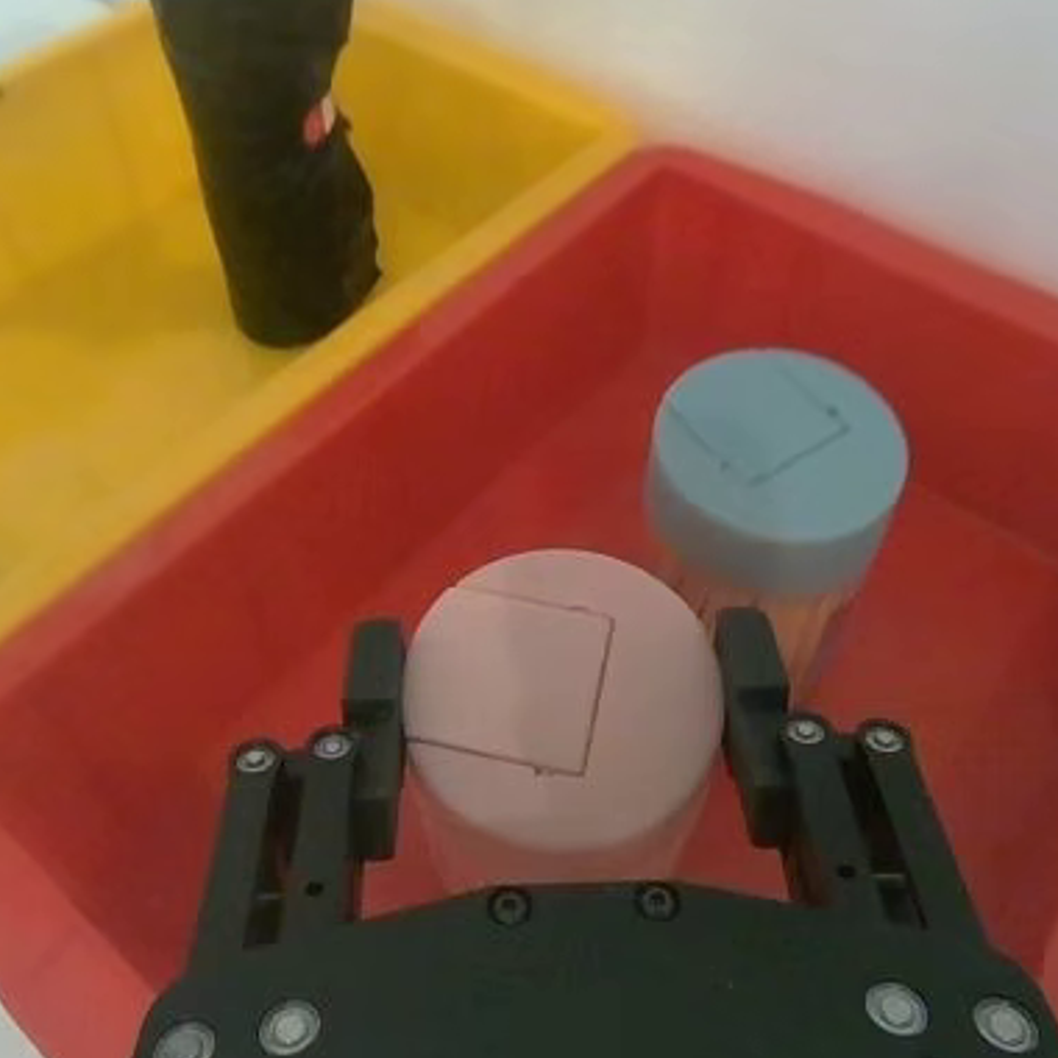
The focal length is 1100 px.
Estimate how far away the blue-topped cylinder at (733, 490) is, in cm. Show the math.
True size: about 4.6 cm
Endpoints: (651, 451), (872, 557)
Size in the image = sqrt((872 - 651)^2 + (557 - 451)^2) = 245 px
Distance from the camera = focal length * true size / size in the image = 1100 * 4.6 / 245 = 20.7 cm
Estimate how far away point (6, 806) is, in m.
0.188
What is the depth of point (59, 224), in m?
0.363
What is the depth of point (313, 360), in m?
0.248
